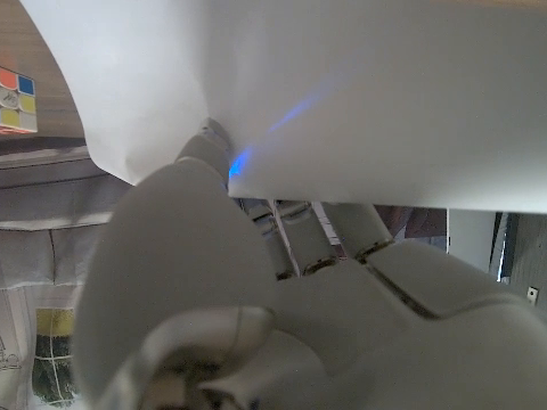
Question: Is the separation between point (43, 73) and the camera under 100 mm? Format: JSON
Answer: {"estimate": false}

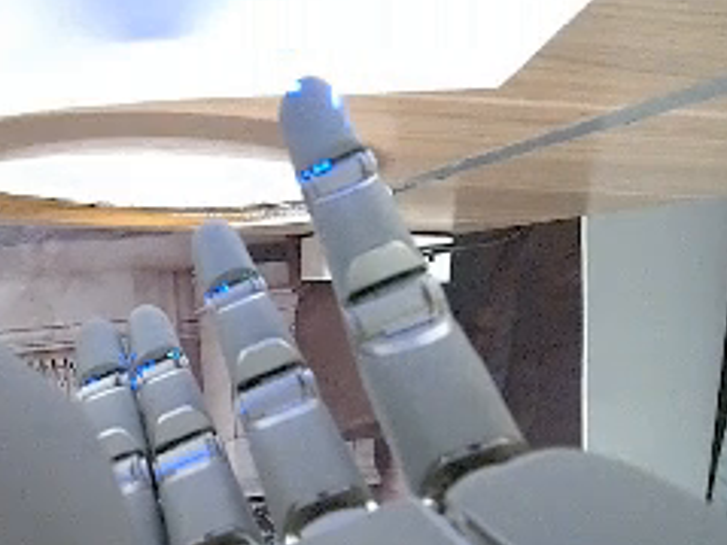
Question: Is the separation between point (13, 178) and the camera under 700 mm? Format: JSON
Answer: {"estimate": true}

